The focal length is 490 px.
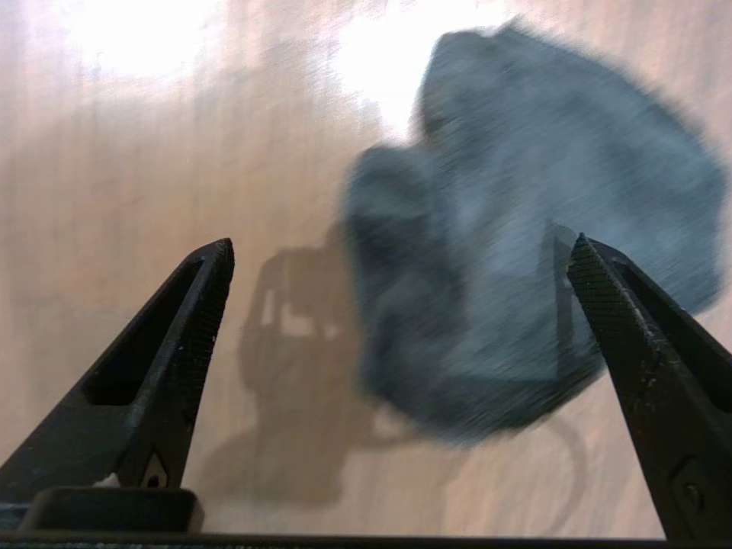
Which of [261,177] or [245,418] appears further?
[245,418]

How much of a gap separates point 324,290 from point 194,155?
0.079 metres

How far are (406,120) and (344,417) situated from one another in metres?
0.135

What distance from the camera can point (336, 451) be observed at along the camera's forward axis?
0.761ft

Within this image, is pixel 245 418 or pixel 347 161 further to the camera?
pixel 245 418

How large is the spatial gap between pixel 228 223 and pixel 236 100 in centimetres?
5.1

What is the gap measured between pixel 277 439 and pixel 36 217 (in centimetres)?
14.7

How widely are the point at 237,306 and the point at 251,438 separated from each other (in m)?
0.065

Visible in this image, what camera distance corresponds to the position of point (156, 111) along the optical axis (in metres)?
0.203

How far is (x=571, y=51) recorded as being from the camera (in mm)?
193

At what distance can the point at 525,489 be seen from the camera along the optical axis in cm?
23.5

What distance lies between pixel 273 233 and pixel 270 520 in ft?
0.465

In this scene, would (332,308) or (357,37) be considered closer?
(357,37)

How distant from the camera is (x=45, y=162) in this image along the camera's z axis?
0.684 ft

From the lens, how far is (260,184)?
0.208 meters

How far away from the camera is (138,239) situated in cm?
21.4

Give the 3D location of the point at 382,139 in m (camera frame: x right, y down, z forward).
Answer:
(0.006, -0.056, 0.203)

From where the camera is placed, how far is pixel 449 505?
23.7cm

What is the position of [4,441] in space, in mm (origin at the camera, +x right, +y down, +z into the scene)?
(-177, 82, 235)

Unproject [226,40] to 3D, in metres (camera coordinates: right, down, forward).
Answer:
(-0.057, -0.095, 0.197)

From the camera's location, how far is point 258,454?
0.233m
